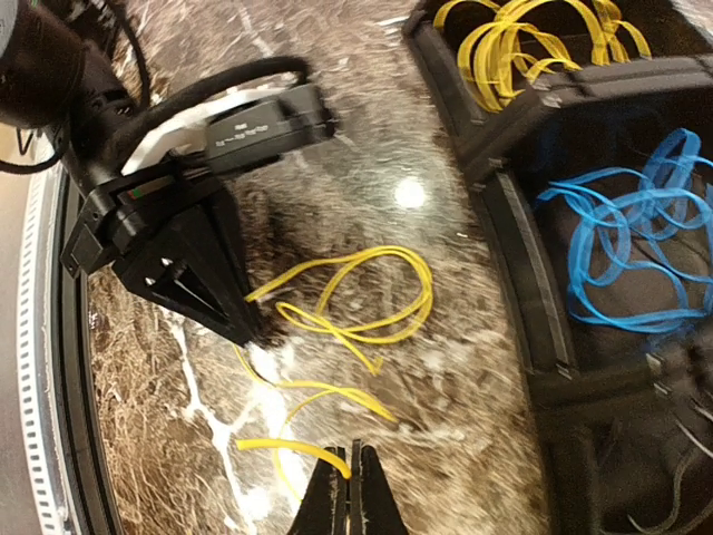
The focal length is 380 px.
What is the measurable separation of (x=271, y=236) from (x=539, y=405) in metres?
0.178

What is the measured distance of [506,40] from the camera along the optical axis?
0.648ft

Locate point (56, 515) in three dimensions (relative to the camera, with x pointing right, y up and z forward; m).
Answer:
(-0.251, -0.213, 0.215)

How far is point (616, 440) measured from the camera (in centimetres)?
14.8

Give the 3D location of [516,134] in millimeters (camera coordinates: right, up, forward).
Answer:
(74, 58, 148)

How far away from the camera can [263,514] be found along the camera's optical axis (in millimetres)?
187

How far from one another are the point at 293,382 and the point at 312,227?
3.62 inches

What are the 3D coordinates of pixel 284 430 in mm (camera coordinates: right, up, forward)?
(-34, -91, 199)

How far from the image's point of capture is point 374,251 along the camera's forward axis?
21.6 cm

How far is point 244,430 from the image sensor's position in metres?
0.204

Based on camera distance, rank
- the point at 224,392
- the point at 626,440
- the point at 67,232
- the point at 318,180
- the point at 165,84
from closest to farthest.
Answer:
1. the point at 626,440
2. the point at 224,392
3. the point at 318,180
4. the point at 67,232
5. the point at 165,84

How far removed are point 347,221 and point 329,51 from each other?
0.505 feet

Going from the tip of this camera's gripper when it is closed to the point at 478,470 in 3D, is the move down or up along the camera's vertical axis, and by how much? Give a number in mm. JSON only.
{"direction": "down", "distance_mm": 51}

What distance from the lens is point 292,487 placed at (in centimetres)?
18.8

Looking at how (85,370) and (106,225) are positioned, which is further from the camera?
(85,370)

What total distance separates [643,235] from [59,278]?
0.449 metres

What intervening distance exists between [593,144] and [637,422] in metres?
0.146

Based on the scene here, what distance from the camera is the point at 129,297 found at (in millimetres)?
253

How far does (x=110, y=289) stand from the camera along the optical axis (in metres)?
0.261

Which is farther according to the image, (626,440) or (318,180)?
(318,180)

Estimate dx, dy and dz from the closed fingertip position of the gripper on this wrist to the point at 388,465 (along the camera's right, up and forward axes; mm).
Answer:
(22, -51, 87)

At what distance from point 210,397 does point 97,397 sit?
0.360ft

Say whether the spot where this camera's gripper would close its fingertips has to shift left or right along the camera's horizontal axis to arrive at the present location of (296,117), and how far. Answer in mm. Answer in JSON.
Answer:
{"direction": "left", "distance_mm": 18}

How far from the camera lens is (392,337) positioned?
0.655 feet

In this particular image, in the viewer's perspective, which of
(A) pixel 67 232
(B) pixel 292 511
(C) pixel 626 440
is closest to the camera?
(C) pixel 626 440

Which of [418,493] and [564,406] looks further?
[418,493]

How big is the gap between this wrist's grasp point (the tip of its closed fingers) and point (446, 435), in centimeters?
10.4
